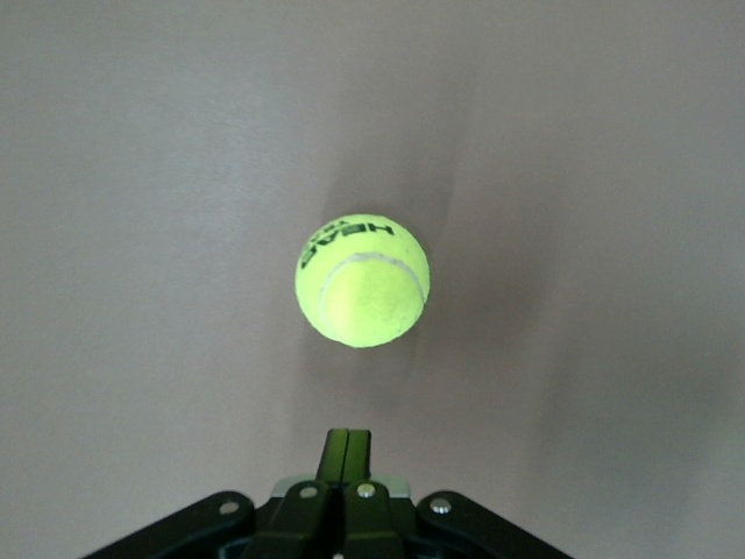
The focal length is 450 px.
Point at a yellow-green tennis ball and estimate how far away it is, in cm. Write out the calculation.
Location: (363, 268)
Opposite edges: (296, 281), (428, 281)
Size in pixels = 428 - 296 = 132 px
True size ≈ 6.5 cm
Depth = focal length × true size / size in pixels = 450 × 6.5 / 132 = 22.2 cm
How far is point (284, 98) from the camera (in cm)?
23.9
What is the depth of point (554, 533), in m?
0.300
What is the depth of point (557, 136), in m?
0.258
